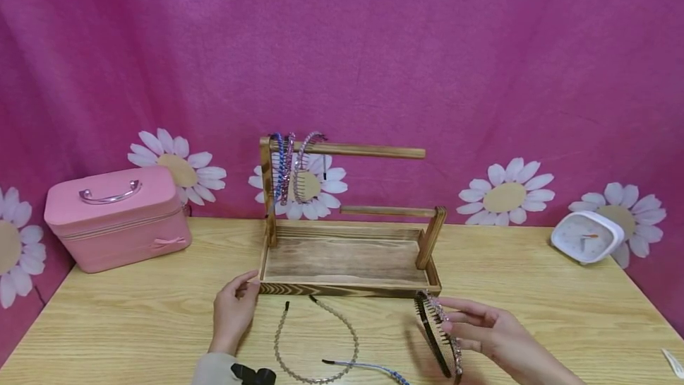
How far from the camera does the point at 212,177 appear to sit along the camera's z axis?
628 mm

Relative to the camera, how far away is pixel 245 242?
2.187 feet

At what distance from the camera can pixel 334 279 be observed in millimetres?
610

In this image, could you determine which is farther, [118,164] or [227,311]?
[118,164]

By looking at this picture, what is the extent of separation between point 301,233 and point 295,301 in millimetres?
156

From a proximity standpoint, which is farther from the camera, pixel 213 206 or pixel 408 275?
pixel 213 206

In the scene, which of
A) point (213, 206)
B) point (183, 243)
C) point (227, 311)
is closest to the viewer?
point (227, 311)

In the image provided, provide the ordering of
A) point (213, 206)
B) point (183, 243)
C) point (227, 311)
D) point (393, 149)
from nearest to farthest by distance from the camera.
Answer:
point (227, 311) → point (393, 149) → point (183, 243) → point (213, 206)

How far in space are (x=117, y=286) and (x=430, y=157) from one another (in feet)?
1.948

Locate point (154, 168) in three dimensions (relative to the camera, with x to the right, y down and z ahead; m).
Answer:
(-0.331, -0.047, 0.602)

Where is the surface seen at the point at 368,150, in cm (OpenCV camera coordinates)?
(3.8, -6.9, 53.7)

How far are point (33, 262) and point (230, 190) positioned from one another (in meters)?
0.324

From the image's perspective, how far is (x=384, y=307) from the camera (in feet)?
1.862

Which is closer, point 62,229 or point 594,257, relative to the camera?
point 62,229

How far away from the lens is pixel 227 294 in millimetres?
500

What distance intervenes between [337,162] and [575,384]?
0.460m

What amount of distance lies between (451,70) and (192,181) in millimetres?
477

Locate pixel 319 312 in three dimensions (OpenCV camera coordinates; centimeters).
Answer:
(-3.6, 21.2, 55.1)

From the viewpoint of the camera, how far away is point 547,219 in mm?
758

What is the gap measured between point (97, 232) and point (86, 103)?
0.230 meters

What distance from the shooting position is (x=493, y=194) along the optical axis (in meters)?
0.710

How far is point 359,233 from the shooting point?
67.6cm

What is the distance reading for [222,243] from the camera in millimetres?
658
